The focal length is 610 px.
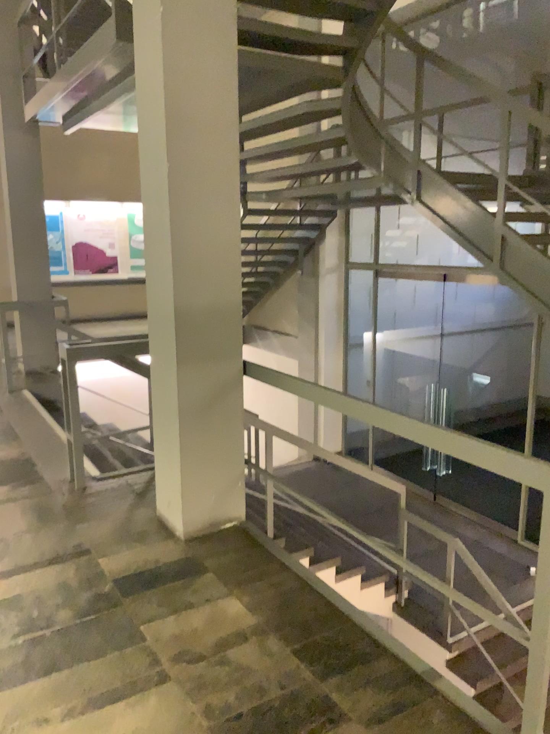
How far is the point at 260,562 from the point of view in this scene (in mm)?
2891

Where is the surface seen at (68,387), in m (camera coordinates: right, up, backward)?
(-1.28, -0.18, -3.79)

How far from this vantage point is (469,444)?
1.93 metres

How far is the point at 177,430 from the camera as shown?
308 cm

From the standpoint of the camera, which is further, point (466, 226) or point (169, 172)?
point (466, 226)

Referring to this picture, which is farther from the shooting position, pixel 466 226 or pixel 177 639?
pixel 466 226

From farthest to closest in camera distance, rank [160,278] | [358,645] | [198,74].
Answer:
[160,278] → [198,74] → [358,645]

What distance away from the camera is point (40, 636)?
2357mm

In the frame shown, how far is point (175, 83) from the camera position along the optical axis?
2.77 m

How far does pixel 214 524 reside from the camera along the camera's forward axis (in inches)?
127

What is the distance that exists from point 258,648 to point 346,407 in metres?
0.97

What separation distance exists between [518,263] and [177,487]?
2.81 m

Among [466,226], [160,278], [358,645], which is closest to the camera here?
[358,645]

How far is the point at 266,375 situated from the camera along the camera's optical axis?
9.86 feet

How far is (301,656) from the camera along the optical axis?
2238 mm

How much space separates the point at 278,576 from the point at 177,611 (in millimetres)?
483

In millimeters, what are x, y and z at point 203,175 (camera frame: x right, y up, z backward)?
(-333, 868, -2877)

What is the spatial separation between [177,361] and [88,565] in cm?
105

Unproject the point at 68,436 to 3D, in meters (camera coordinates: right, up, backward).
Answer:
(-1.31, -0.49, -3.90)

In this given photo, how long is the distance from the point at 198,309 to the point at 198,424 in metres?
0.58

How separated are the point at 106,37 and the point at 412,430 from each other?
10.3 feet

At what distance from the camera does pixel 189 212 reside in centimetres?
291

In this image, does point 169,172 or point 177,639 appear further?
point 169,172
